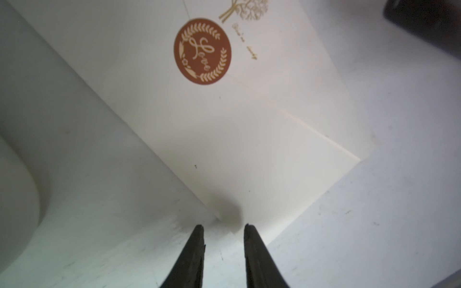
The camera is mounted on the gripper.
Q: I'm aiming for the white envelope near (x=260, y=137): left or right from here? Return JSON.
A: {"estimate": "right"}
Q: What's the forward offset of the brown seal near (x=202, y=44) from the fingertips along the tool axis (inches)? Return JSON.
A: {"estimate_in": 1.4}
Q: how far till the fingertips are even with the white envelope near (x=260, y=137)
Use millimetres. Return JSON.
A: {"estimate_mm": 25}
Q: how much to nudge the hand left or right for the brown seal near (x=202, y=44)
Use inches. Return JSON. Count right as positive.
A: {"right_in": -0.5}
